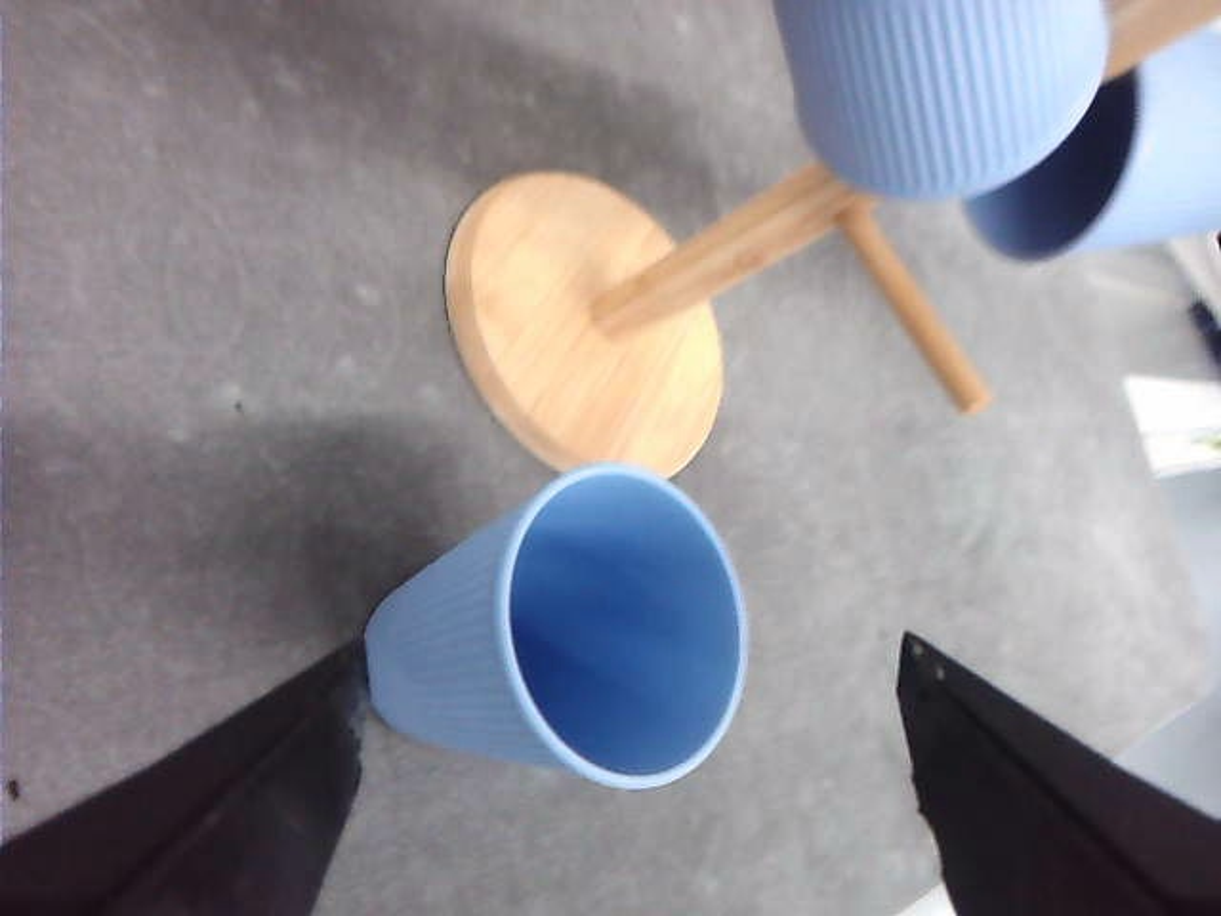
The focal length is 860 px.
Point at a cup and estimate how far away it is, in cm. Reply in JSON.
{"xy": [926, 96], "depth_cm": 20.8}
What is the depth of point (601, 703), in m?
0.274
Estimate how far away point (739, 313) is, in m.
0.484
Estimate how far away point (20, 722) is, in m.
0.226
